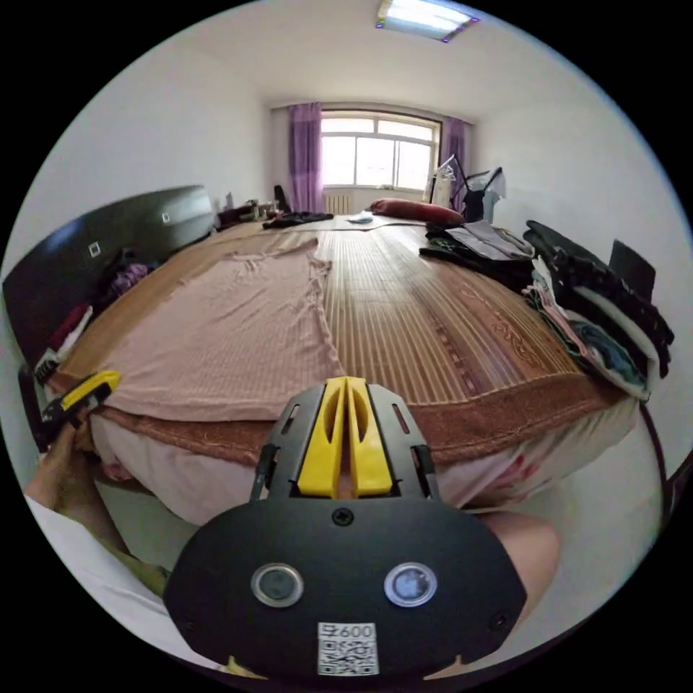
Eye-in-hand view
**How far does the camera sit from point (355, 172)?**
That's 313.5 centimeters.

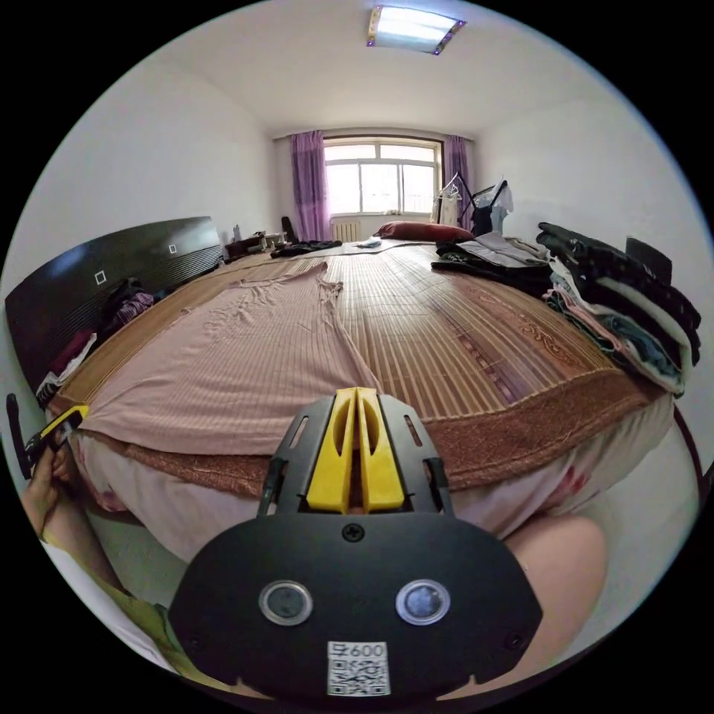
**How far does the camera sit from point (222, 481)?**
That's 14.0 centimeters.

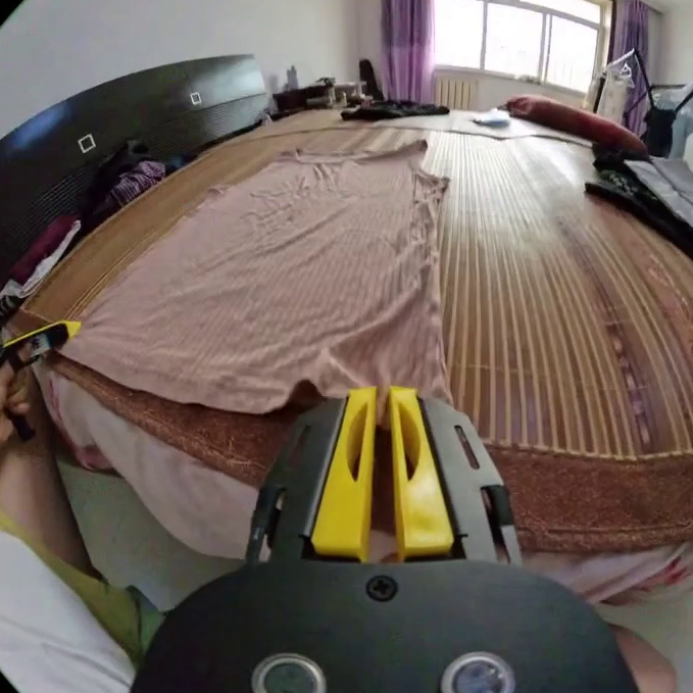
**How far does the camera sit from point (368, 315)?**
That's 26.4 centimeters.

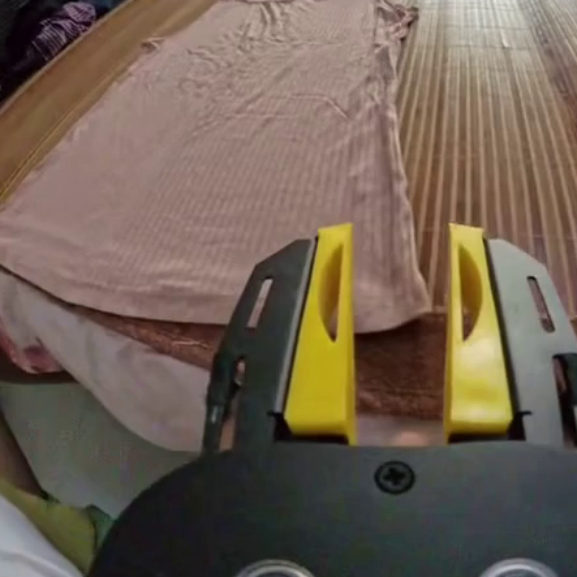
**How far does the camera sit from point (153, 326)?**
That's 29.9 centimeters.

